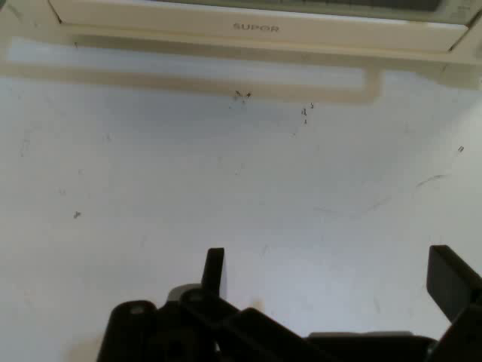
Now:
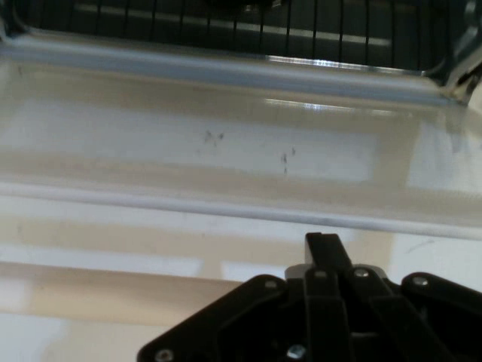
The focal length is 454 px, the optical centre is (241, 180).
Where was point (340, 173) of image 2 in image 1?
[360, 126]
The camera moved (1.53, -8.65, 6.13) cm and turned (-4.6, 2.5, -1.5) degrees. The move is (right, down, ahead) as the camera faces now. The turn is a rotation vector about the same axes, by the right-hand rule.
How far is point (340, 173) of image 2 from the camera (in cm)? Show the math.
In image 1: (360, 126)
Lens distortion: small
With the camera's turn undone = (360, 126) rotated by (4.6, -2.5, 1.5) degrees = (342, 92)
Parallax in y = 92 - 173 = -81 px
Pixels from centre = 92 - 180 = -88 px
Depth = (focal length × move down - pixels from centre × move ahead) / parallax = (454 × (-8.65) - (-88) × 6.13) / (-81) = (-3927.1 - (-539.44)) / (-81) = -3387.66 / (-81) = 41.8 cm
